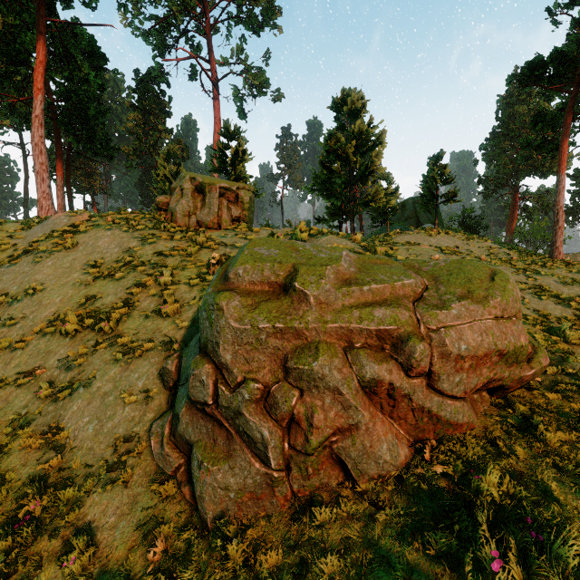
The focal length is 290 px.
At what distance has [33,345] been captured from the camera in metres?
7.62

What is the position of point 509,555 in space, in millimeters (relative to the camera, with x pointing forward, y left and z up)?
(2789, -2114, -2549)

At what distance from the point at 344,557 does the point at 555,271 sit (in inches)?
726

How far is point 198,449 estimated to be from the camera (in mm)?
4043

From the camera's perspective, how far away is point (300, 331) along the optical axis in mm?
3799

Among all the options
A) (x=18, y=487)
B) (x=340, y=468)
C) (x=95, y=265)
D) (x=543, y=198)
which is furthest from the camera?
(x=543, y=198)

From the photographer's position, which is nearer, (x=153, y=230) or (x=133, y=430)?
(x=133, y=430)

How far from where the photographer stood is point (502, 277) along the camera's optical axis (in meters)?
4.71

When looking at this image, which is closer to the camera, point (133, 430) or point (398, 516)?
point (398, 516)

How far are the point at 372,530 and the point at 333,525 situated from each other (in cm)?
48

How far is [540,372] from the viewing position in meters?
4.76

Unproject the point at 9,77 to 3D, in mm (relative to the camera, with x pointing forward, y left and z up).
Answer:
(25875, 25026, 18962)

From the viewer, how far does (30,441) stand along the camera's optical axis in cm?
559

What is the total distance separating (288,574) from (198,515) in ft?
4.99

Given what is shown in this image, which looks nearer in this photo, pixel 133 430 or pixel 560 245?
pixel 133 430

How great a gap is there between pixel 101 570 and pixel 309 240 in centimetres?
1002

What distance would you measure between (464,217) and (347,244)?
46.0m

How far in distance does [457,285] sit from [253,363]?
3322 mm

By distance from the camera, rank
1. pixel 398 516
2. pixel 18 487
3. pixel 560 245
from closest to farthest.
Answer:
pixel 398 516 → pixel 18 487 → pixel 560 245

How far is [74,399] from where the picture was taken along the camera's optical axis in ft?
20.0

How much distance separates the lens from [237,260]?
4.43 metres

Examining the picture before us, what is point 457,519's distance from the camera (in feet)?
10.7

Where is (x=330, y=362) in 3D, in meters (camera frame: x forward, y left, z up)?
(3.67, -0.51, -0.91)
